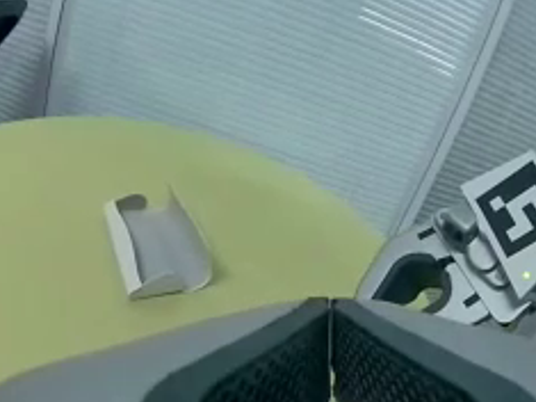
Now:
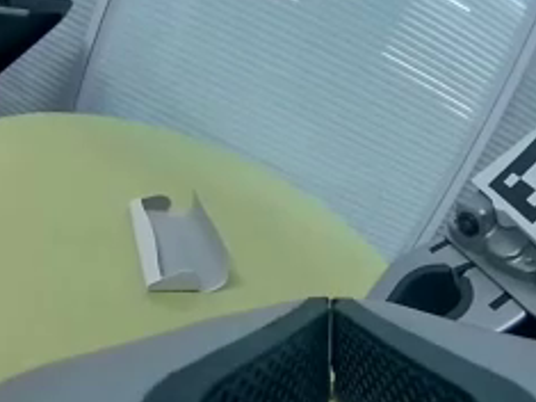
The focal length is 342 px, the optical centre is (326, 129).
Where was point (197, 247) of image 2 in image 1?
[178, 246]
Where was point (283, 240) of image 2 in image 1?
[271, 224]
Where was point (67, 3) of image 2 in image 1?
[21, 3]
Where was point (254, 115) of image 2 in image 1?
[230, 95]
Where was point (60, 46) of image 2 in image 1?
[23, 49]
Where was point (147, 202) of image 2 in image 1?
[121, 203]
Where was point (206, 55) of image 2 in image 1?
[173, 39]
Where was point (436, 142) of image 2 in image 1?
[421, 105]
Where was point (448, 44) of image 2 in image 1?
[424, 2]
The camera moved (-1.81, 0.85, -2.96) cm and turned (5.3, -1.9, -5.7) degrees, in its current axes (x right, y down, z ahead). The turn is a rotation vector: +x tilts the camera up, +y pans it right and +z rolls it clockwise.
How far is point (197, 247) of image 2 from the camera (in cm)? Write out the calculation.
Match in image 1: (178, 246)
Lens distortion: too large to triangulate
Depth ≈ 43.2 cm
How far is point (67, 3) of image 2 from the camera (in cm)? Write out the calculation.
Match in image 1: (21, 3)
Lens distortion: too large to triangulate
Depth ≈ 70.2 cm
